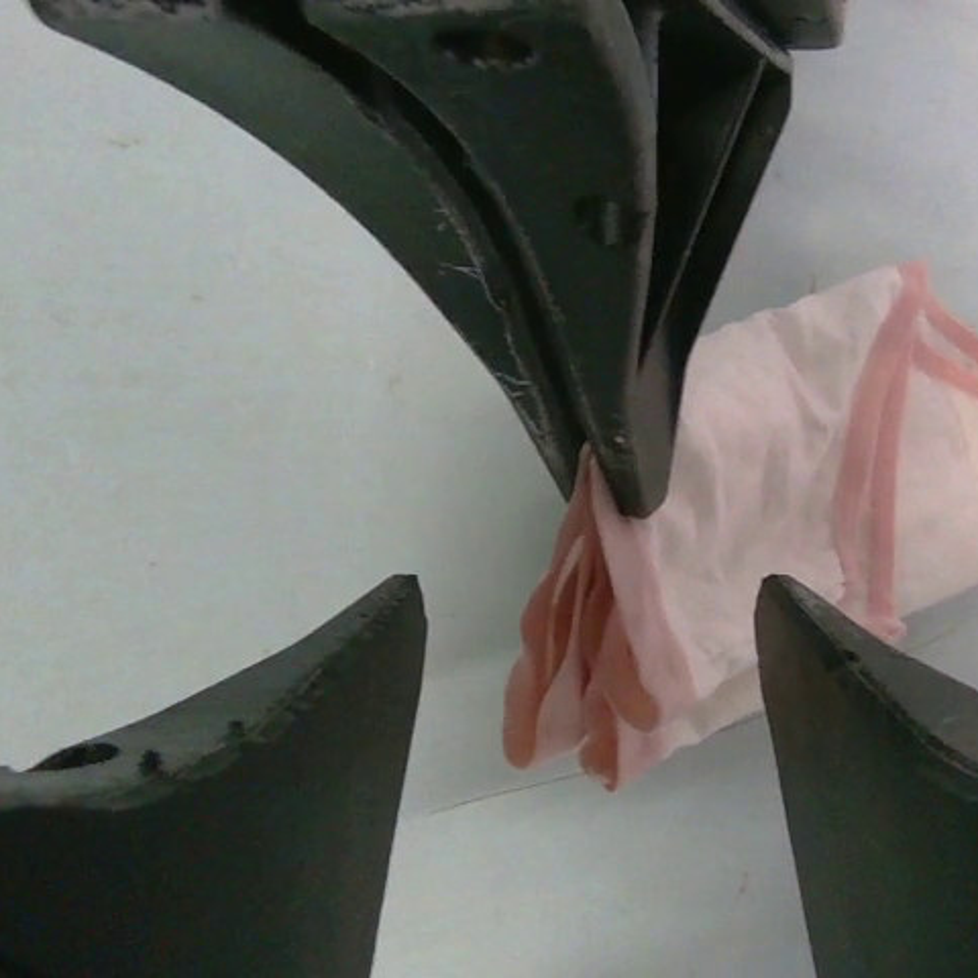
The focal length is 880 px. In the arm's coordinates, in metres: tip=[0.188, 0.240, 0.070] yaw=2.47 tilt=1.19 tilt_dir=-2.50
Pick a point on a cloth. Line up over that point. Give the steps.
Cloth: pixel (856, 483)
Going straight down, the gripper lands at: (550, 600)
Error right in the picture ≈ 0.107 m
Error up in the picture ≈ 0.040 m
Picture right, in the arm's axes = (cos(yaw), sin(yaw)) = (cos(2.47), sin(2.47)) = (-0.783, 0.622)
Picture up, in the arm's axes = (-sin(yaw), cos(yaw)) = (-0.622, -0.783)
Move = error right × picture right + error up × picture up = 0.107 × (-0.783, 0.622) + 0.040 × (-0.622, -0.783) = (-0.109, 0.035) m
Target = tip + move = (0.188, 0.240) + (-0.109, 0.035) = (0.079, 0.275) m
Length of the move = √((-0.109)² + 0.035²) = 0.114 m
Lined up to begin with (within 0.02 m)? 0.114 ≥ 0.02, so no
